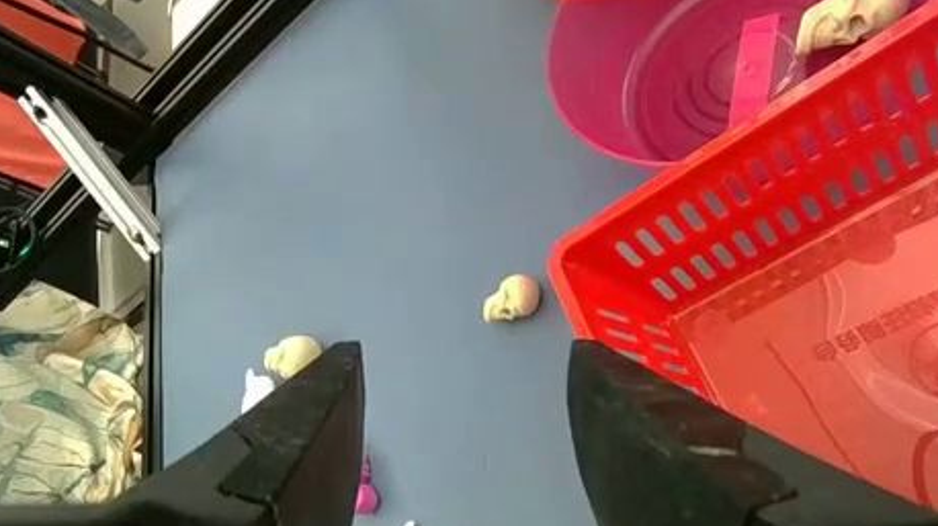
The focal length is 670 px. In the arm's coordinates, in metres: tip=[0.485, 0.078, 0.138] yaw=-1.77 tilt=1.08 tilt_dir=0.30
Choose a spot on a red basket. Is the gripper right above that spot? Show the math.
Red basket: pixel (814, 275)
Where the gripper would land: (738, 498)
Error right in the picture ≈ 0.039 m
Error up in the picture ≈ 0.062 m
Picture right, in the arm's axes = (cos(yaw), sin(yaw)) = (cos(-1.77), sin(-1.77)) = (-0.198, -0.980)
Picture up, in the arm's axes = (-sin(yaw), cos(yaw)) = (0.980, -0.198)
Move = error right × picture right + error up × picture up = 0.039 × (-0.198, -0.980) + 0.062 × (0.980, -0.198) = (0.053, -0.050) m
Target = tip + move = (0.485, 0.078) + (0.053, -0.050) = (0.538, 0.028) m
Distance to move = √(0.053² + (-0.050)²) = 0.073 m
Lined up (within 0.02 m)? 0.073 ≥ 0.02, so no
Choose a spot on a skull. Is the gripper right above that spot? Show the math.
Skull: pixel (865, 7)
Where the gripper would land: (738, 498)
Error right in the picture ≈ 0.078 m
Error up in the picture ≈ 0.134 m
Picture right, in the arm's axes = (cos(yaw), sin(yaw)) = (cos(-1.77), sin(-1.77)) = (-0.198, -0.980)
Picture up, in the arm's axes = (-sin(yaw), cos(yaw)) = (0.980, -0.198)
Move = error right × picture right + error up × picture up = 0.078 × (-0.198, -0.980) + 0.134 × (0.980, -0.198) = (0.116, -0.103) m
Target = tip + move = (0.485, 0.078) + (0.116, -0.103) = (0.601, -0.025) m
Distance to move = √(0.116² + (-0.103)²) = 0.155 m
Lined up (within 0.02 m)? 0.155 ≥ 0.02, so no
